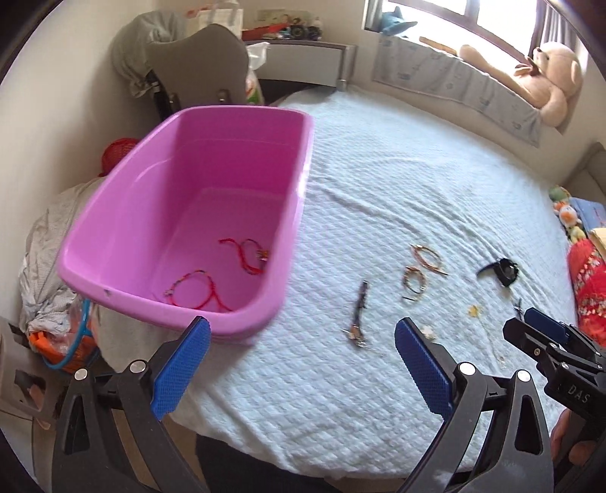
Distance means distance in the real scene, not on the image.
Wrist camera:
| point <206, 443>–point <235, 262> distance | 11.3 inches |
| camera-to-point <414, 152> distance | 25.8 inches |
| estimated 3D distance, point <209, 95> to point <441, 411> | 38.5 inches |
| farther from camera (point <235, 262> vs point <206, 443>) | point <235, 262> |
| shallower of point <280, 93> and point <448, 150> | point <448, 150> |
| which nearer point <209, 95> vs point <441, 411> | point <441, 411> |
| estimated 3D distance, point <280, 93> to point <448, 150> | 31.2 inches |
